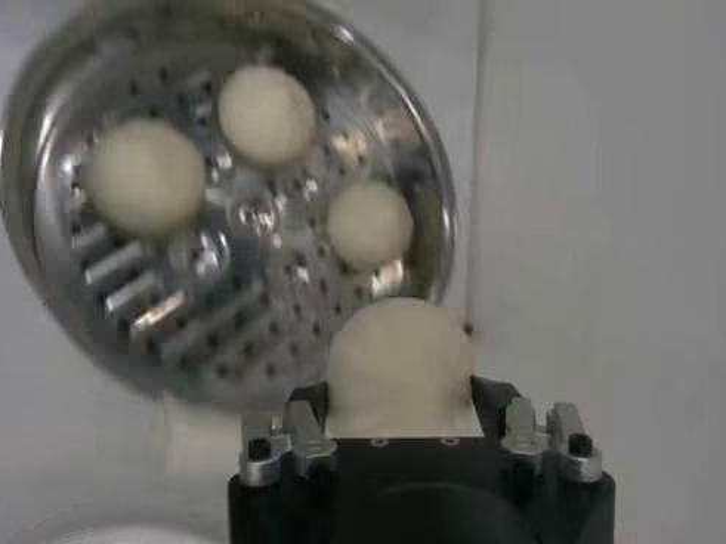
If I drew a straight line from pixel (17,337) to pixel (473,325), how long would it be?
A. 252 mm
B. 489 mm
B.
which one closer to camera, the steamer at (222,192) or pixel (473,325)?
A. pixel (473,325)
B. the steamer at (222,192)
B.
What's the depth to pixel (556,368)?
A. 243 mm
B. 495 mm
B.
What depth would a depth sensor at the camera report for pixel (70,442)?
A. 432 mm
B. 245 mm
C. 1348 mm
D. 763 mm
A.
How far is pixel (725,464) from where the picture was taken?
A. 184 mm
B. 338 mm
B.
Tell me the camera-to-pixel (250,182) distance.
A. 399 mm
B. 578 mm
A.
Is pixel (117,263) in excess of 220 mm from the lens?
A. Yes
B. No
A.
